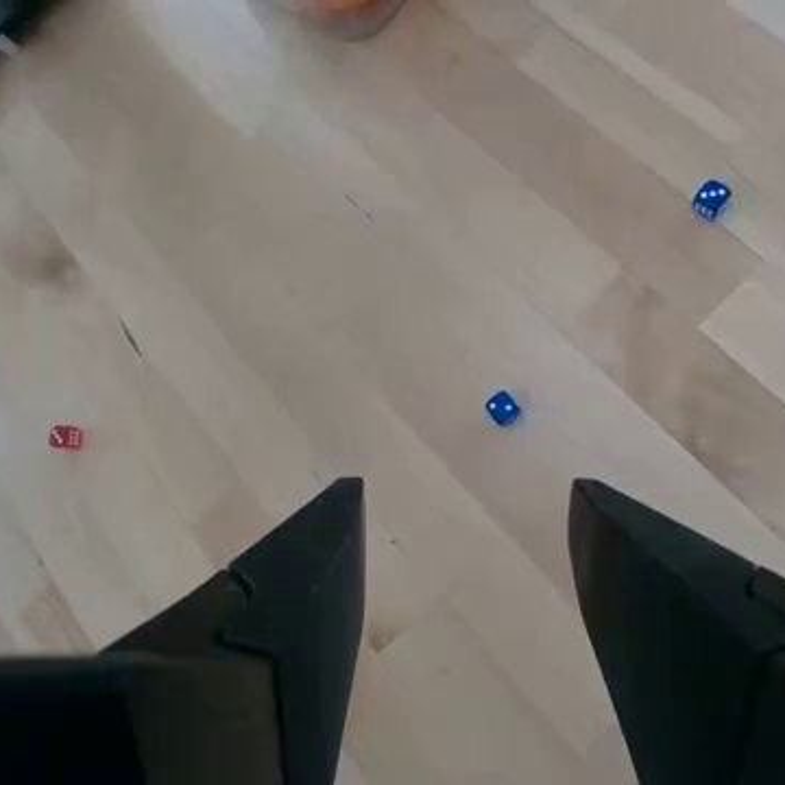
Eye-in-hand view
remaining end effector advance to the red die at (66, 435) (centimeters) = 32.5
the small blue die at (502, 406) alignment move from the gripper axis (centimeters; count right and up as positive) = (3.8, -8.2)
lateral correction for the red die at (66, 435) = left
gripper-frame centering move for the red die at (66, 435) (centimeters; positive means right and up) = (-23.5, -13.4)
